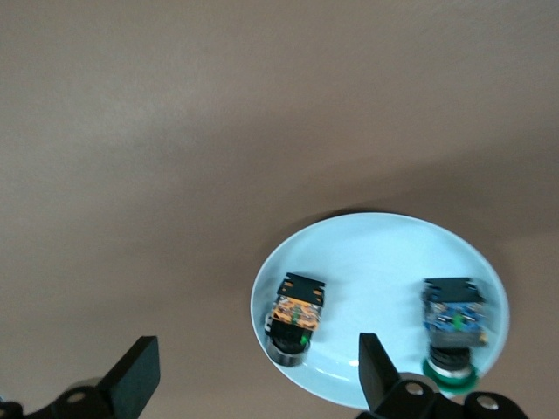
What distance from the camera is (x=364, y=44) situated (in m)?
0.20

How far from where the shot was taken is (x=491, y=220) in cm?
22.3

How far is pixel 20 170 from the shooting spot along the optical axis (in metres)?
0.28

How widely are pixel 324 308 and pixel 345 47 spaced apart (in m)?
0.19

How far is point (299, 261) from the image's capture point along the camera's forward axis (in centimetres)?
26.0

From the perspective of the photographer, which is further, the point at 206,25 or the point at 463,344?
the point at 463,344

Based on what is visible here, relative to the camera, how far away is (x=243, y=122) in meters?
0.23

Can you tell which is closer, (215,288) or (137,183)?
(137,183)

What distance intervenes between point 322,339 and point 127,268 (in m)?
0.18

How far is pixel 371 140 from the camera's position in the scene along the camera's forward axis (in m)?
0.22

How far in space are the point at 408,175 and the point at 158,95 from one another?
0.582 feet

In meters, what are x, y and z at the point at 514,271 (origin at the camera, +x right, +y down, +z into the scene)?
(0.163, 0.041, 0.235)

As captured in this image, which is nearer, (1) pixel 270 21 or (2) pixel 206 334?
(1) pixel 270 21

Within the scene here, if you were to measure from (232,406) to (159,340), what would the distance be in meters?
0.10

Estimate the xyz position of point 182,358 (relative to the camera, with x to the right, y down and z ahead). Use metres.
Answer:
(-0.099, 0.144, 0.333)

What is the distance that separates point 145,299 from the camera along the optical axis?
1.019ft

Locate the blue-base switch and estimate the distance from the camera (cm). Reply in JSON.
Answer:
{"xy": [452, 325], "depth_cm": 22.6}

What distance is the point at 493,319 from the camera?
0.785ft
